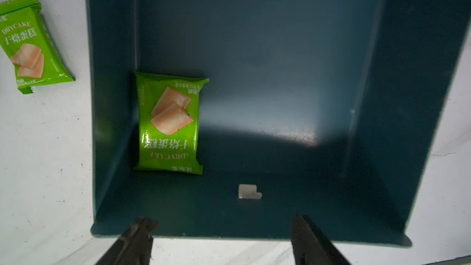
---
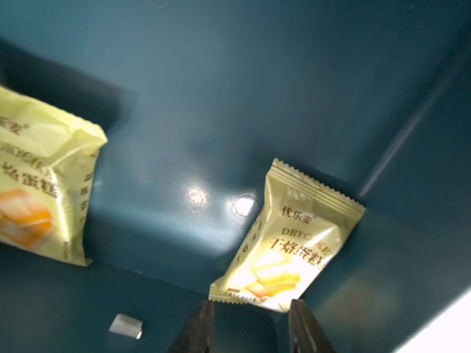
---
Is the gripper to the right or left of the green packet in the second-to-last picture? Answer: right
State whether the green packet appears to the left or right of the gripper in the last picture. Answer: right
